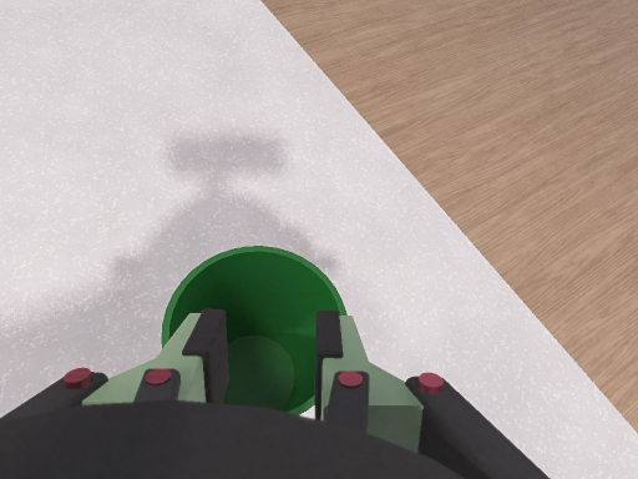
Which is closer to the camera if you compare the cup at column 261, row 322 and pixel column 394, row 206? -> cup at column 261, row 322
Say the depth of pixel column 71, row 359. (Unit: metres) -> 0.258
Farther one, pixel column 492, row 307 or pixel column 105, row 359? -> pixel column 492, row 307
camera distance: pixel column 563, row 54 less than pixel column 207, row 14? Return a boolean. -> False
